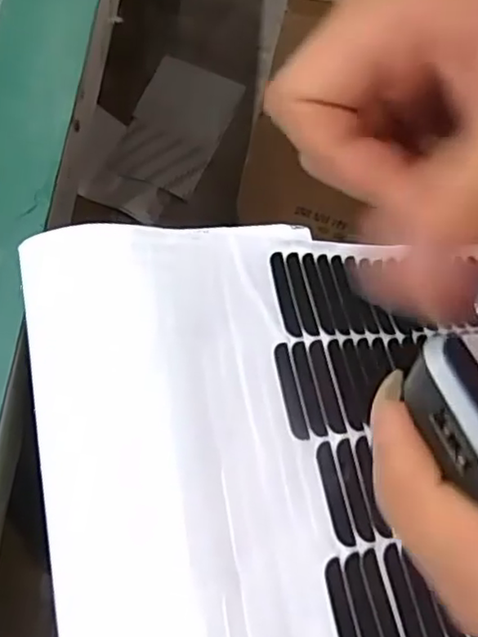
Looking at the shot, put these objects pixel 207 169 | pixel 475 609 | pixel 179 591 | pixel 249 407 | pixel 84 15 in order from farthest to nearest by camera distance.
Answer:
1. pixel 207 169
2. pixel 84 15
3. pixel 249 407
4. pixel 179 591
5. pixel 475 609

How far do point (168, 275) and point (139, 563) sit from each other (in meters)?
0.099

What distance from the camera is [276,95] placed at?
0.554 ft

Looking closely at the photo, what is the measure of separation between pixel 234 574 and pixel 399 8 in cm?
18.1

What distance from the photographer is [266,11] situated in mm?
1213

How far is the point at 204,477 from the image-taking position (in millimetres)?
231

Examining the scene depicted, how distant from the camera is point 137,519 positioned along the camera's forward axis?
220 millimetres

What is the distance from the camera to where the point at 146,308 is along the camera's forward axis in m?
0.237

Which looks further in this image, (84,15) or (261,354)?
(84,15)

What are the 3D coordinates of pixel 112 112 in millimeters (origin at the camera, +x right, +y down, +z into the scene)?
(-235, -382, 1103)

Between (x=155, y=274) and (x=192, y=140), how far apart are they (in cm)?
92.2

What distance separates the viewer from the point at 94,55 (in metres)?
0.333

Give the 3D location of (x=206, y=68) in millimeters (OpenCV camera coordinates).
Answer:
(-65, -489, 1172)

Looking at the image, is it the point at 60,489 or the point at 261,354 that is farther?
the point at 261,354

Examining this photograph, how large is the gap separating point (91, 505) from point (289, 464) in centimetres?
7.7

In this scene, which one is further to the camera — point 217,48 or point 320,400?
point 217,48

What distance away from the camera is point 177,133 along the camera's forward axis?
1.104m

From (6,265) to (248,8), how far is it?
1.148 m

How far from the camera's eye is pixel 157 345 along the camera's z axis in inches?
9.31

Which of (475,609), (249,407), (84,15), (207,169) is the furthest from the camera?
(207,169)

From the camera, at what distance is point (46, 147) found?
282 millimetres

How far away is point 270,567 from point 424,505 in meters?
0.116

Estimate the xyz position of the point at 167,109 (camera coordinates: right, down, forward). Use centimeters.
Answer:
(-13.1, -38.4, 110.0)
